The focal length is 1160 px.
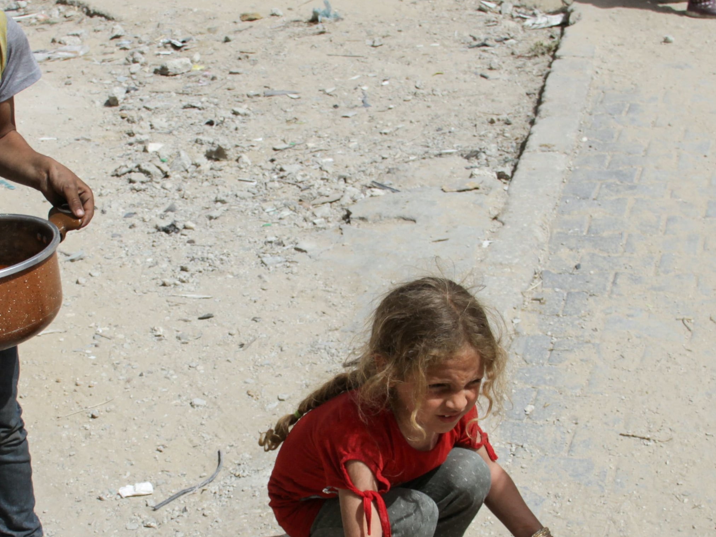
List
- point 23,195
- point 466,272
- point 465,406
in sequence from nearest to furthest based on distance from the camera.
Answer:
point 465,406, point 466,272, point 23,195

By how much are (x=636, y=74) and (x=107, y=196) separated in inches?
118

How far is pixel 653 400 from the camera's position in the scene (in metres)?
3.70

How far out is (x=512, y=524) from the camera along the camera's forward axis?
8.85ft

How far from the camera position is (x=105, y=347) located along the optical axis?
4.00 m

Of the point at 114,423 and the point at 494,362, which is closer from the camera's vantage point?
the point at 494,362

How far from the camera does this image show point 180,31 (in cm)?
727

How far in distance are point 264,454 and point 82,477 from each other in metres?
0.55

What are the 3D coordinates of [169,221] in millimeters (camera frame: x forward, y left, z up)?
(4874, 796, 196)

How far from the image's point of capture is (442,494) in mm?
2611

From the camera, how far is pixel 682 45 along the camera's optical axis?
696cm

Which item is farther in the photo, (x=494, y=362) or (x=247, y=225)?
(x=247, y=225)

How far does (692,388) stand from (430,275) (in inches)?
36.2

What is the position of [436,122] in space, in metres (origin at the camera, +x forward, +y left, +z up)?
(5.82, -0.38, 0.71)

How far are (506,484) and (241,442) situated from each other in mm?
1077

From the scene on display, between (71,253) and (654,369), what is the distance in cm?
231

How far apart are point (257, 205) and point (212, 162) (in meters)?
0.53

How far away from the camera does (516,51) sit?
22.5 ft

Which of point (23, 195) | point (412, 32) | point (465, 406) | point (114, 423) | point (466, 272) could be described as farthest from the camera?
point (412, 32)

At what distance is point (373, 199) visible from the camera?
16.4ft

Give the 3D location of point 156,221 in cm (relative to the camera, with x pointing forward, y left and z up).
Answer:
(491, 86, 20)

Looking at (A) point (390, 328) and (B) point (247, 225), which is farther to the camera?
(B) point (247, 225)

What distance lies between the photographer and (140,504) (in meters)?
3.26
